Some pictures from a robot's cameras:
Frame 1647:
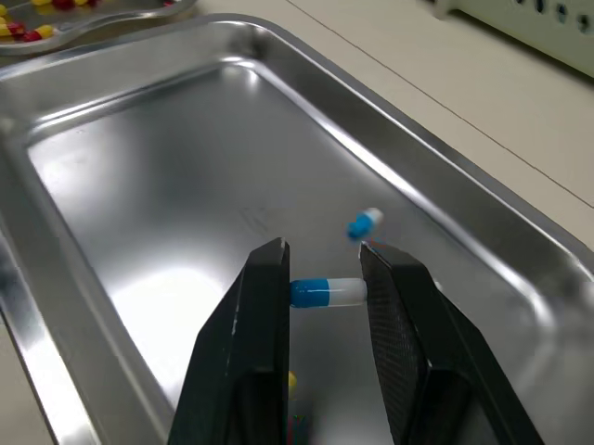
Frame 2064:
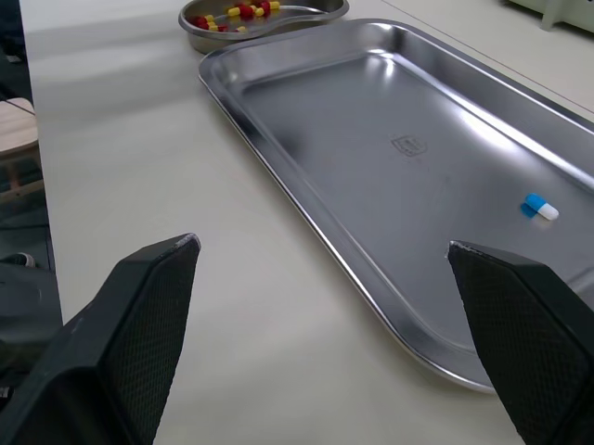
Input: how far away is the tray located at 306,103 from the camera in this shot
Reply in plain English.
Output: It's about 28.9 centimeters away.
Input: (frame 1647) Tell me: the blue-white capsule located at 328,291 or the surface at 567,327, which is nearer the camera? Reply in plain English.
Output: The blue-white capsule located at 328,291, by the look of it.
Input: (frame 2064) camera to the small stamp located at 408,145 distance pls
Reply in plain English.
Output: 25.6 centimeters, roughly.
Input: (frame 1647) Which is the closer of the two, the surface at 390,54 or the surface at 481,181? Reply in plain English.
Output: Should be the surface at 481,181.
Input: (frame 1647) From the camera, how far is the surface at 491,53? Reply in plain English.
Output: 33.4 centimeters from the camera.
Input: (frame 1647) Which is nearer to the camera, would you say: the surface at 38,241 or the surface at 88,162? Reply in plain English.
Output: It's the surface at 38,241.
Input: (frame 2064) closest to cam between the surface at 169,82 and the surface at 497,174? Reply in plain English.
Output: The surface at 497,174 is nearer the lens.
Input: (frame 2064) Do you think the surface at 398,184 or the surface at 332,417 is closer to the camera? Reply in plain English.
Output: The nearer one is the surface at 332,417.
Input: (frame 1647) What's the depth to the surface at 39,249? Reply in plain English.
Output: Looks like 16.2 centimeters.
